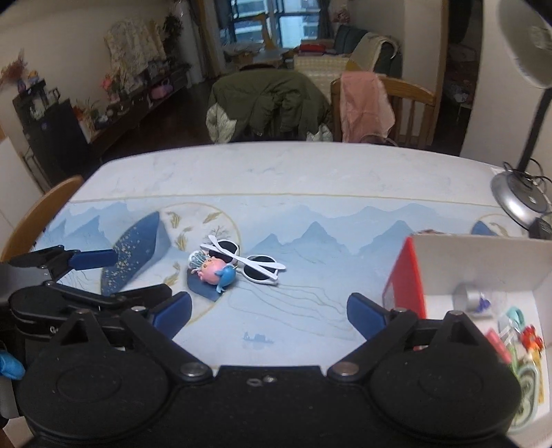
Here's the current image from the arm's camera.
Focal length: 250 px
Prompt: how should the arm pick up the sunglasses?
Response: Grip them gently by the frame and keep the fingers off the lenses so they don't get scratched.

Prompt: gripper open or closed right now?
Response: It's open, with a wide gap between the blue-tipped fingers.

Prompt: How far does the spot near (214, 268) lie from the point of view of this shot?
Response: 12.2in

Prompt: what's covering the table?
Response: A pale blue and white mountain-print cover

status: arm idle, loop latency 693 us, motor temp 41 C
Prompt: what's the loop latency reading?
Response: 693 us

